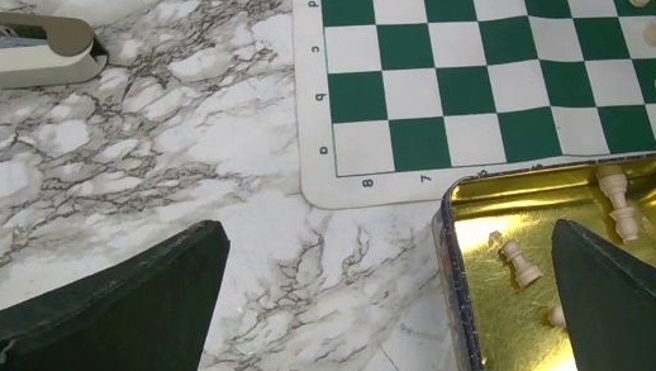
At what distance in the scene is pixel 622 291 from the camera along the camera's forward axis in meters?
0.094

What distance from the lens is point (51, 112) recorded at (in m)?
0.370

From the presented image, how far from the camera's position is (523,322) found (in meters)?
0.312

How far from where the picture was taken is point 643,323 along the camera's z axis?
0.085m

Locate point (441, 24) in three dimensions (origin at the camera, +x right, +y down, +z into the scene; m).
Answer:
(0.081, -0.115, 0.381)

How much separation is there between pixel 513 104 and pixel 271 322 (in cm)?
20.9

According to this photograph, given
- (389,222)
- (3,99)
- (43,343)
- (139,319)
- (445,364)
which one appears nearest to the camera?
(43,343)

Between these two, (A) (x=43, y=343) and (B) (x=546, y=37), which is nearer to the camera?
(A) (x=43, y=343)

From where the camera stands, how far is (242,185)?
34.9 cm

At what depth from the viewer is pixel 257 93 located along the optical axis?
0.369 meters

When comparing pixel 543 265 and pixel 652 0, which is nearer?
pixel 543 265

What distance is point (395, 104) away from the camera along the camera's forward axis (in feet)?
1.190

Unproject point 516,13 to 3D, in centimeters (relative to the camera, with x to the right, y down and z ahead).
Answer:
(13.7, -12.6, 38.0)

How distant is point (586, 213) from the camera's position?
1.089ft

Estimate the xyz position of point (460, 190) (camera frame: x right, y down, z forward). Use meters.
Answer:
(0.074, 0.003, 0.301)

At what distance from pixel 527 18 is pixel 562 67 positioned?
0.150 ft

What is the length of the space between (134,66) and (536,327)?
11.92 inches

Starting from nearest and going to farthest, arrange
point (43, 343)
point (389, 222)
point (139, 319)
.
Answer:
point (43, 343), point (139, 319), point (389, 222)

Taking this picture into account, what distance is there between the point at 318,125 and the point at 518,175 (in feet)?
0.437

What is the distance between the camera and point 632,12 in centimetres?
38.2

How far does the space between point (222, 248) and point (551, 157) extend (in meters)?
0.260

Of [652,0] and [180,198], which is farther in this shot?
[652,0]

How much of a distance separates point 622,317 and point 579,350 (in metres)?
0.029
